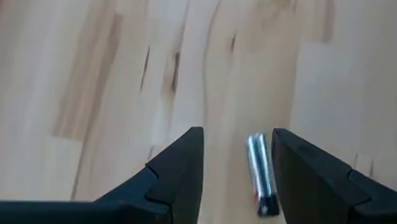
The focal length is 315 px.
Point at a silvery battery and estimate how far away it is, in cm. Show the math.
Location: (259, 174)
Endpoints: (255, 134), (270, 216)
Span in pixels = √((270 - 255)² + (216 - 134)²) = 83 px
Physical span ≈ 5.0 cm
Distance from the camera = focal length · physical span / span in pixels = 315 · 5.0 / 83 = 19.0 cm
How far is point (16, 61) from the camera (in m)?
0.217
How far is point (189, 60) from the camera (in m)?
0.213
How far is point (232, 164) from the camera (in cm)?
20.0
